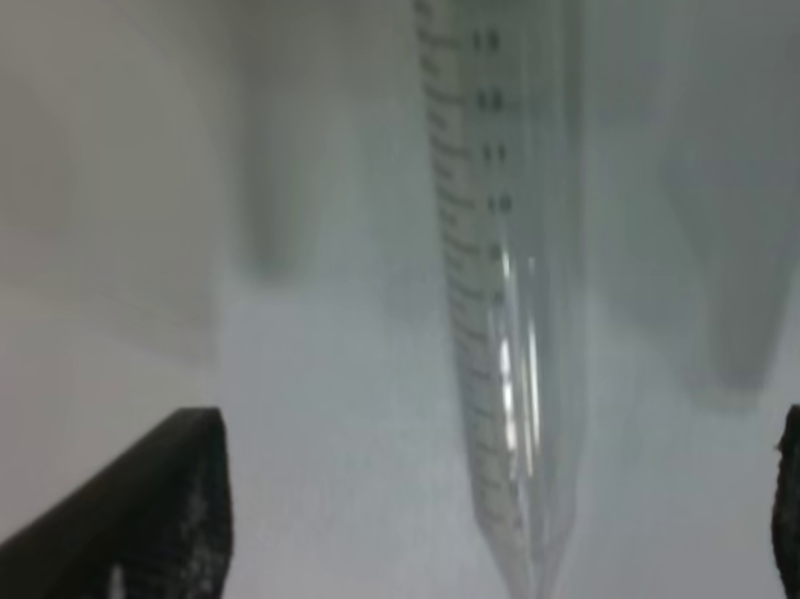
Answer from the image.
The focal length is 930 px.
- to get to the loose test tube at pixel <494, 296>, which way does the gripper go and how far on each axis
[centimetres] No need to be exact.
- Right 0 centimeters; up 2 centimeters; forward 2 centimeters.
